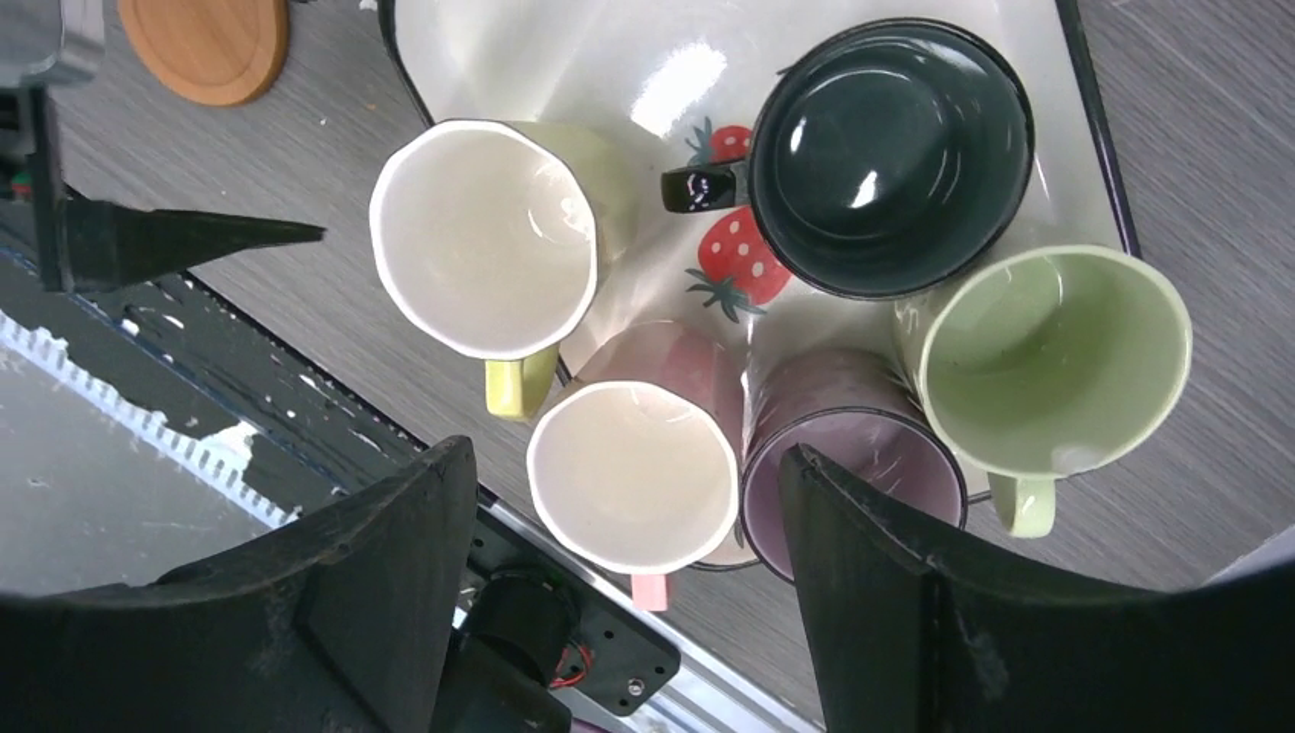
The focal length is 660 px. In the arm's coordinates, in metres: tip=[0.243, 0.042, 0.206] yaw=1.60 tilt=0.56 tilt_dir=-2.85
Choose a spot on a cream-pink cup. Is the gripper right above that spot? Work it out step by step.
Cream-pink cup: pixel (632, 475)
Going straight down, the gripper lands at: (694, 284)
Gap right in the picture ~ -0.016 m
Gap up in the picture ~ -0.060 m
Picture right, in the arm's axes = (cos(yaw), sin(yaw)) = (cos(1.60), sin(1.60)) = (-0.029, 1.000)
Picture up, in the arm's axes = (-sin(yaw), cos(yaw)) = (-1.000, -0.029)
Move = gap right * picture right + gap up * picture up = -0.016 * (-0.029, 1.000) + (-0.060) * (-1.000, -0.029) = (0.060, -0.014) m
New position = tip + move = (0.243, 0.042) + (0.060, -0.014) = (0.303, 0.028) m
Length of the move = sqrt(0.060**2 + (-0.014)**2) = 0.062 m
Lined up (within 0.02 m)? 0.062 >= 0.02, so no
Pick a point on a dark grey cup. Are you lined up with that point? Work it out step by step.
Dark grey cup: pixel (895, 154)
Going straight down, the gripper lands at: (694, 284)
Gap right in the picture ~ 0.088 m
Gap up in the picture ~ 0.062 m
Picture right, in the arm's axes = (cos(yaw), sin(yaw)) = (cos(1.60), sin(1.60)) = (-0.029, 1.000)
Picture up, in the arm's axes = (-sin(yaw), cos(yaw)) = (-1.000, -0.029)
Move = gap right * picture right + gap up * picture up = 0.088 * (-0.029, 1.000) + 0.062 * (-1.000, -0.029) = (-0.065, 0.086) m
New position = tip + move = (0.243, 0.042) + (-0.065, 0.086) = (0.178, 0.128) m
Length of the move = sqrt((-0.065)**2 + 0.086**2) = 0.108 m
Lined up (within 0.02 m)? 0.108 >= 0.02, so no
